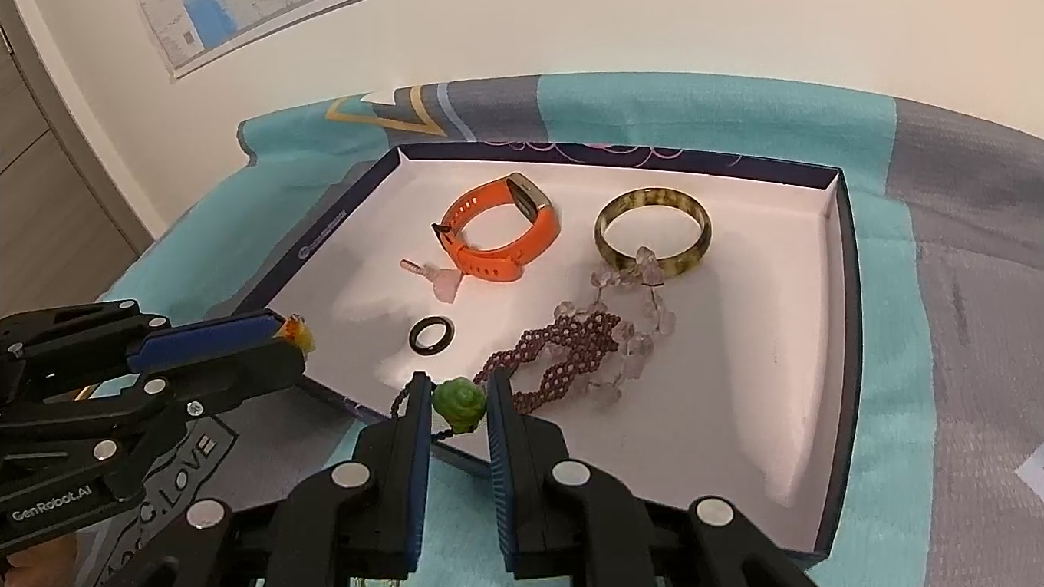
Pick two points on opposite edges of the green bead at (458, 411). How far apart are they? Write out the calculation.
Physical size ≈ 1.6 cm
Edges: (457, 377), (460, 434)
Apparent size = √((460 - 457)² + (434 - 377)²) = 57 px
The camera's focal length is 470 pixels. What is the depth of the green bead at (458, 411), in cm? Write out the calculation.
Depth = focal length × physical size / apparent size = 470 × 1.6 / 57 = 13.2 cm
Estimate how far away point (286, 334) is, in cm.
15.0
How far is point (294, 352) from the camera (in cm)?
14.3
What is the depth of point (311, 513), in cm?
6.7
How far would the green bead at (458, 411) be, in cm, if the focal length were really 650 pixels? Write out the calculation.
Depth = focal length × physical size / apparent size = 650 × 1.6 / 57 = 18.2 cm
